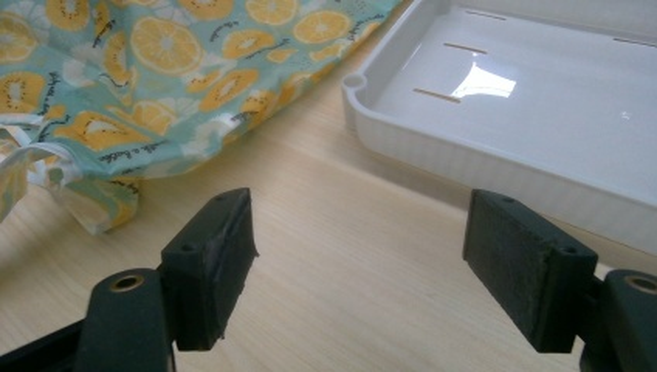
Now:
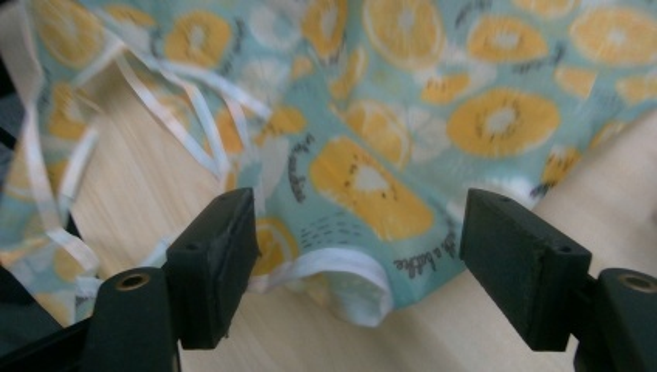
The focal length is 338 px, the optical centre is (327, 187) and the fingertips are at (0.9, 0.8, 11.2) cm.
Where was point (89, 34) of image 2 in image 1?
out of view
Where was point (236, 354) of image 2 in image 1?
[56, 293]
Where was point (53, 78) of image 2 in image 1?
out of view
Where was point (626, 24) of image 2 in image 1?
[327, 18]
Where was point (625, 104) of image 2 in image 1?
[313, 62]
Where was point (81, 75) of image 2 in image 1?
out of view
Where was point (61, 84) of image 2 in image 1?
out of view
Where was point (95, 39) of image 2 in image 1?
out of view
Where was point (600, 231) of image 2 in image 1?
[313, 141]
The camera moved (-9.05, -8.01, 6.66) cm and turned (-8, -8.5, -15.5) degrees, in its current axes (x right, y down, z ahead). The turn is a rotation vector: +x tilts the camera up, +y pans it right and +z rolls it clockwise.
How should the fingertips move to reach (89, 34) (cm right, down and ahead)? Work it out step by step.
Same point in image 1: out of view, so can't triangulate
Depth ~ 21.0 cm
Right of the camera ~ -15.0 cm
Down from the camera ~ -9.6 cm
From the fingertips = (right, down, depth) - fingertips = (-15.0, -9.6, 21.0) - (0.9, 0.8, 11.2) = (-15.9, -10.4, 9.8) cm
Would the fingertips close on that exact spot? no
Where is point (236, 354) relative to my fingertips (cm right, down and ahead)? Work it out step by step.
Same point in image 1: (56, 293)
Lens distortion: small
With the camera's turn undone = (56, 293) rotated by (8, 8.5, 15.5) degrees = (124, 175)
Disparity in y = 175 - 354 = -179 px
Pixels from centre = 175 - 187 = -12 px
Depth = (focal length * move down - pixels from centre * move ahead) / disparity = (338 * (-8.01) - (-12) * 6.66) / (-179) = (-2707.38 - (-79.92)) / (-179) = -2627.46 / (-179) = 14.7 cm
Right of the camera = (x - centre x) * depth / focal length = (236 - 327) * 14.7 / 338 = -4.0 cm
Down from the camera = (y - centre y) * depth / focal length = (354 - 187) * 14.7 / 338 = 7.3 cm
From the fingertips = (right, down, depth) - fingertips = (-4.0, 7.3, 14.7) - (0.9, 0.8, 11.2) = (-4.9, 6.5, 3.5) cm
Would the fingertips close on that exact spot? no
